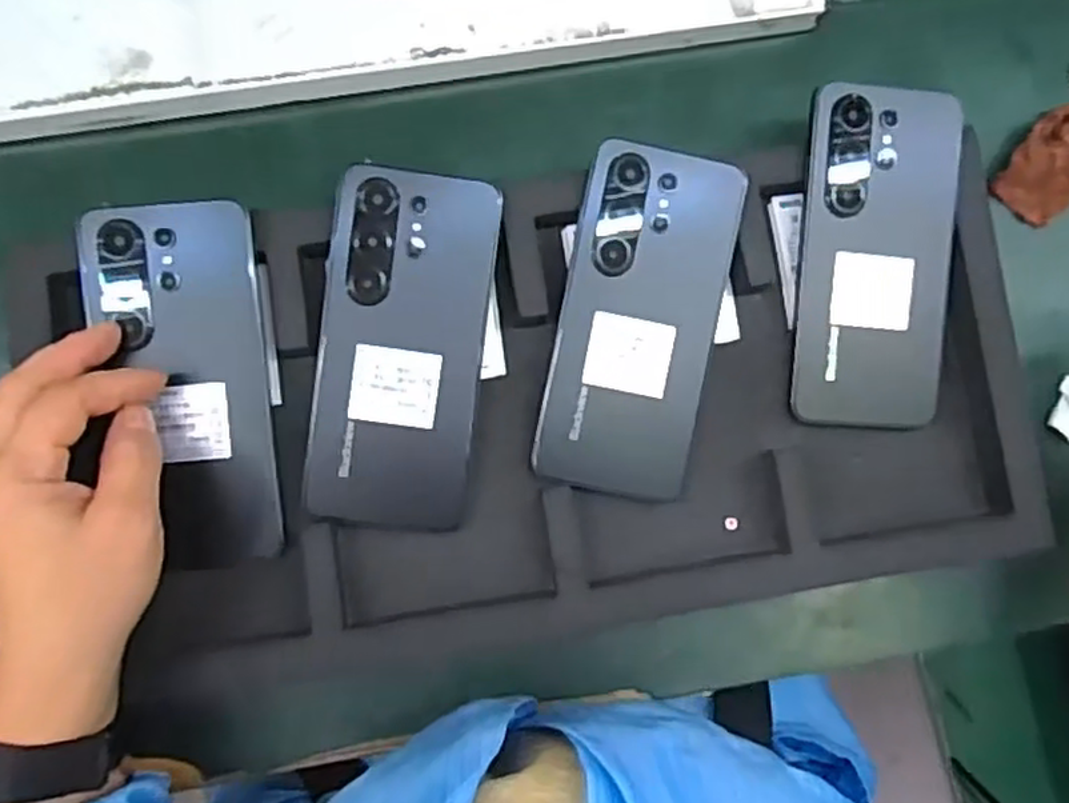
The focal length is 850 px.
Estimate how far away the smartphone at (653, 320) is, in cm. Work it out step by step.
Edge pixels: (674, 150), (597, 492)
Physical size across the line of sight: about 17.0 cm
Size in the image = sqrt((674 - 597)^2 + (492 - 150)^2) = 351 px
Depth = focal length * physical size / size in the image = 850 * 17.0 / 351 = 41.2 cm
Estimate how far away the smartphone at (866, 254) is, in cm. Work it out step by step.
Edge pixels: (891, 86), (860, 427)
Physical size across the line of sight: about 17.1 cm
Size in the image = sqrt((891 - 860)^2 + (427 - 86)^2) = 342 px
Depth = focal length * physical size / size in the image = 850 * 17.1 / 342 = 42.5 cm
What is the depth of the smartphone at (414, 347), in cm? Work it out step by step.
Edge pixels: (424, 172), (378, 527)
Physical size across the line of sight: about 17.0 cm
Size in the image = sqrt((424 - 378)^2 + (527 - 172)^2) = 358 px
Depth = focal length * physical size / size in the image = 850 * 17.0 / 358 = 40.4 cm
